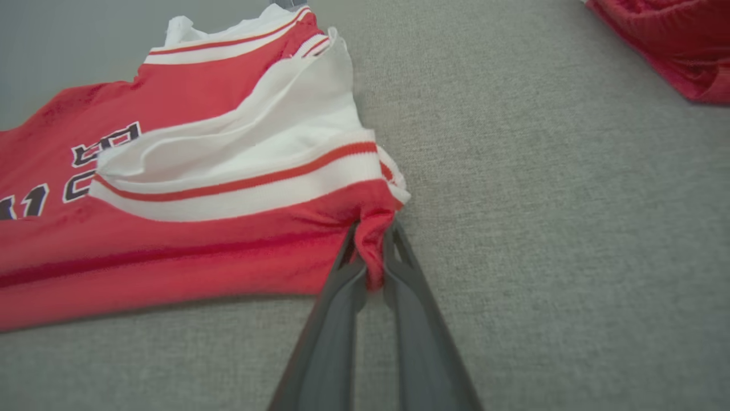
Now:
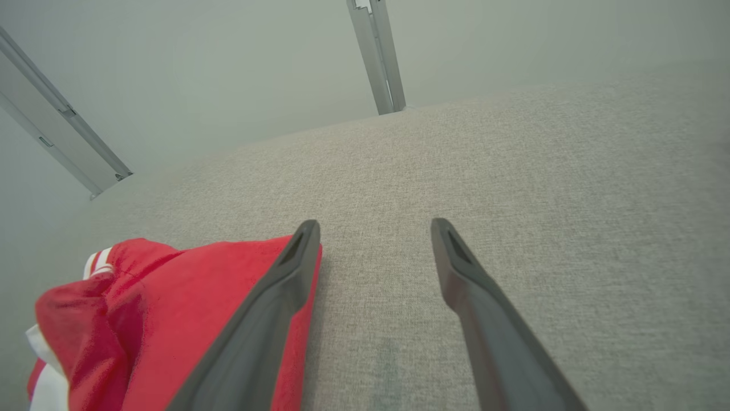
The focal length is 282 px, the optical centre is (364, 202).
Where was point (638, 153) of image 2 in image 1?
[470, 15]
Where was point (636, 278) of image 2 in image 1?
[429, 109]
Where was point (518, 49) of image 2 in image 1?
out of view
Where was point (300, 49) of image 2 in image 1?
out of view
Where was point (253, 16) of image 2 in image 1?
out of view
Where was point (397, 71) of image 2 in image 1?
out of view
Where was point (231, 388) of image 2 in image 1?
on the gripper
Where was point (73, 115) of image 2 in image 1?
out of view
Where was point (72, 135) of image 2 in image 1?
out of view
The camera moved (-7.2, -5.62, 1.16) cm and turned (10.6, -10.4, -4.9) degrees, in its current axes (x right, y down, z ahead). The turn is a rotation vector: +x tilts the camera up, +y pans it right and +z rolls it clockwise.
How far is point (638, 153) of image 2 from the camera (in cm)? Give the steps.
In image 1: (470, 15)
Lens distortion: too large to triangulate
Depth ~ 19.7 cm
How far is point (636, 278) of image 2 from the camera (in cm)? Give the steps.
In image 1: (429, 109)
Lens distortion: too large to triangulate
Depth ~ 13.8 cm
